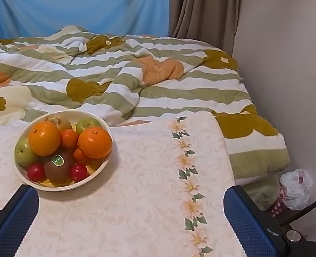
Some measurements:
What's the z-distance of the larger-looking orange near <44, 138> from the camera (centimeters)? 32.3 centimeters.
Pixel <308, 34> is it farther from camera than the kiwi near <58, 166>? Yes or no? Yes.
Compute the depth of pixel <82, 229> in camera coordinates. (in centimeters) 30.9 centimeters.
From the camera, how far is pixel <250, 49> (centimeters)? 114.5 centimeters.
